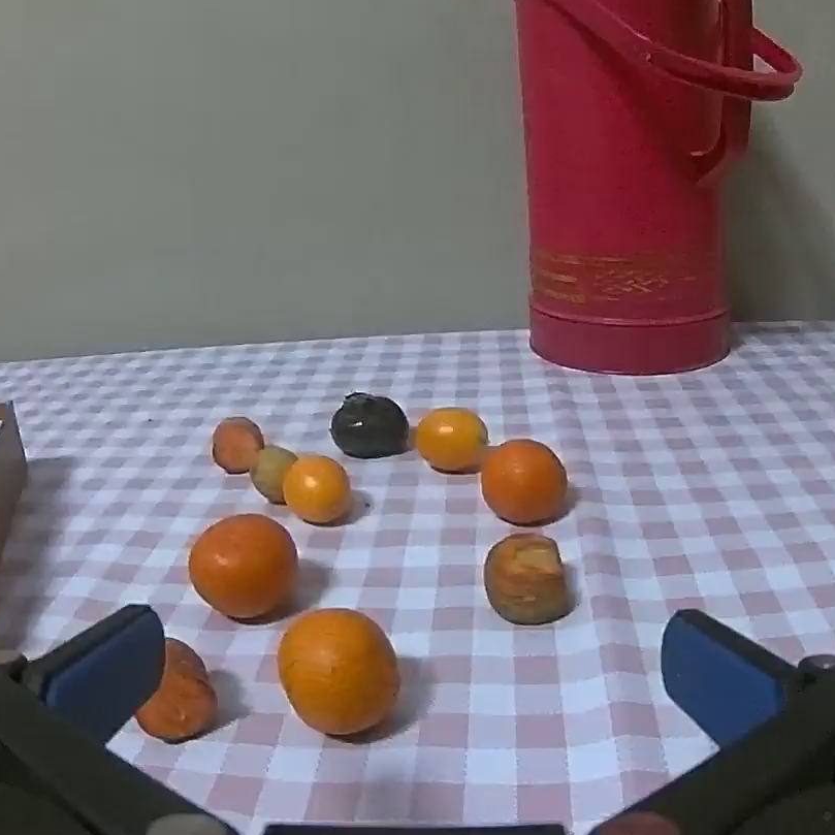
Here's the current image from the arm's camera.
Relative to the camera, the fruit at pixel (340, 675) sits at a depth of 21.2cm.
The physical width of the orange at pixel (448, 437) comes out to 3.6cm.
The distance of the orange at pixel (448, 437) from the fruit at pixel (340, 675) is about 18.7cm.
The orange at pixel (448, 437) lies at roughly 38.3cm from the camera.
